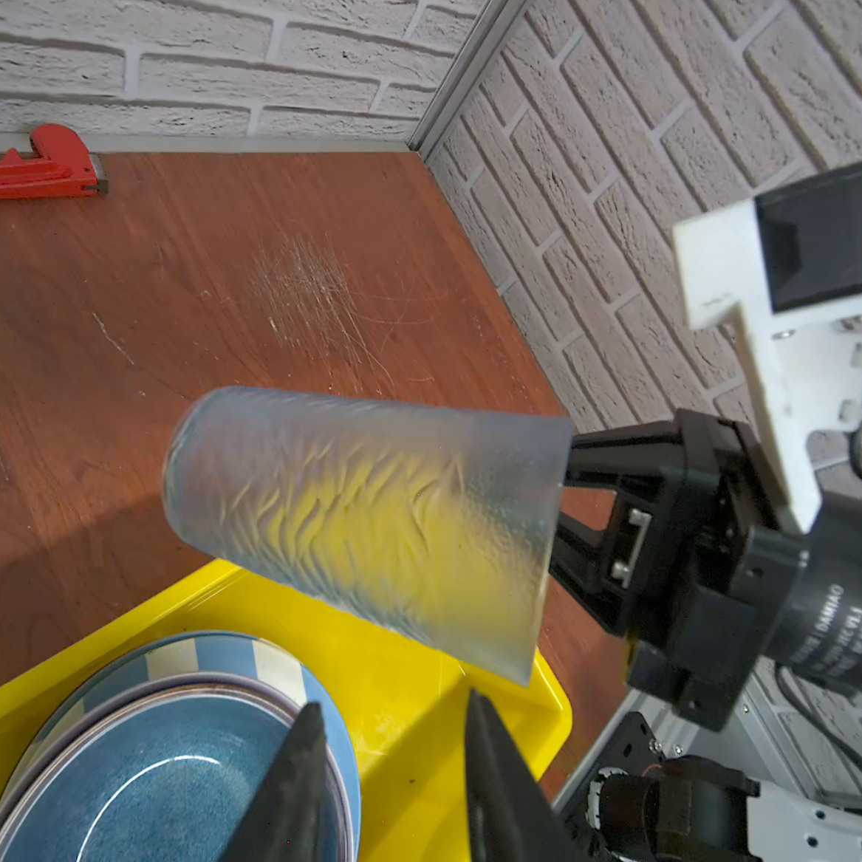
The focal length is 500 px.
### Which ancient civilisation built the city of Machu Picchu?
The Inca civilisation built Machu Picchu.

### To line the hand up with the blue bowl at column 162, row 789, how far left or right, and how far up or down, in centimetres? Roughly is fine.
12 centimetres left; 18 centimetres down

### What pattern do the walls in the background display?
The walls display a white brick pattern.

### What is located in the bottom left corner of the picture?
A round blue dish is stacked on another dish in the bottom left corner.

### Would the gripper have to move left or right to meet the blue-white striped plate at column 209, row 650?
left

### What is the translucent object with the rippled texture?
It is a tumbler, held on its side by a robotic gripper.

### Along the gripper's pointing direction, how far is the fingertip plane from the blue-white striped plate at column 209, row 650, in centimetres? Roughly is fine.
about 18 centimetres

